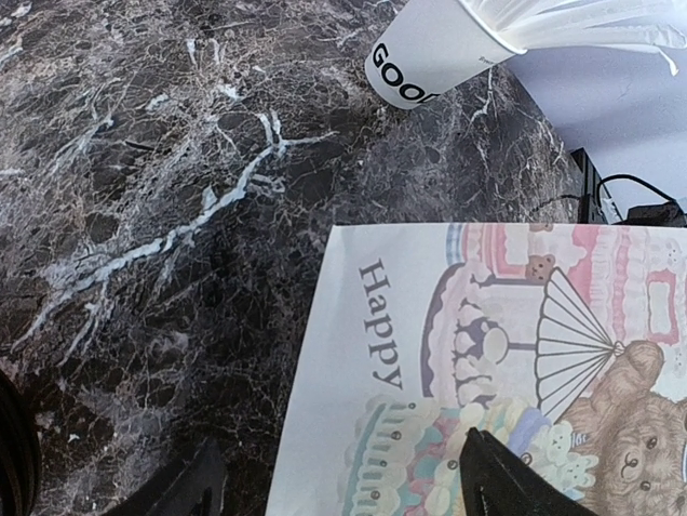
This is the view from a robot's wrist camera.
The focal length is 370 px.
the depth at the surface at [136, 449]?
It's 139 mm away.
Where along the depth axis is the surface at [536, 204], counting from the camera?
It's 377 mm away.
Hey, which is nearer the camera, the surface at [584, 230] or the surface at [288, 374]?
Looks like the surface at [584, 230].
In this image, is the surface at [549, 398] over 200 mm away from the camera?
nope
